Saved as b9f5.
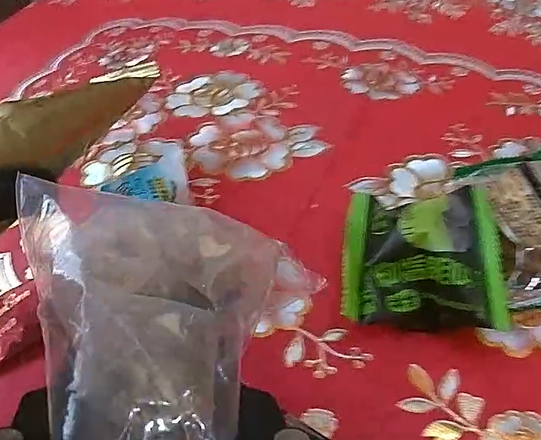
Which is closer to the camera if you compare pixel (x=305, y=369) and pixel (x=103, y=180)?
pixel (x=305, y=369)
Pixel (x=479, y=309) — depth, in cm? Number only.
15
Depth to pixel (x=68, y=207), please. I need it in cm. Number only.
12
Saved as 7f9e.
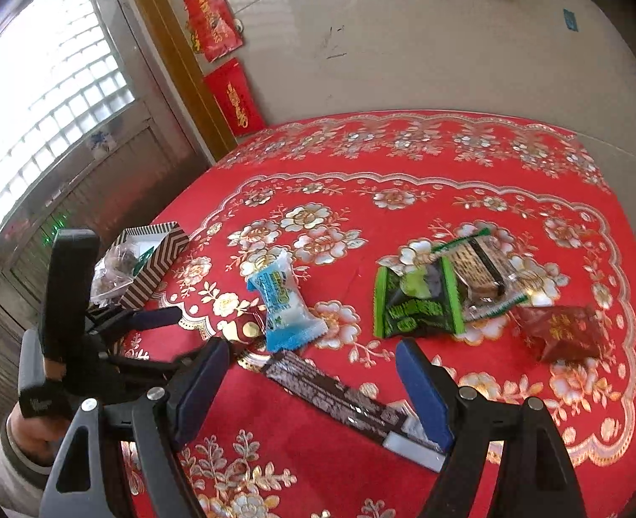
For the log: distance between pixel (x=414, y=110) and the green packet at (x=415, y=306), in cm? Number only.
50
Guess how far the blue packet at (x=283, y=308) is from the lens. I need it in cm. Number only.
19
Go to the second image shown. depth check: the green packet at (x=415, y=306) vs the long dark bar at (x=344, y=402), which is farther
green packet
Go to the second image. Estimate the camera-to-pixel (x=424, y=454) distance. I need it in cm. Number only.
11
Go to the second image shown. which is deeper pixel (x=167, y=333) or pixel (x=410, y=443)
pixel (x=167, y=333)
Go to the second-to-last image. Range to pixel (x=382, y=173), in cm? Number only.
23
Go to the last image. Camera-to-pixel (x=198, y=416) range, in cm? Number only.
7
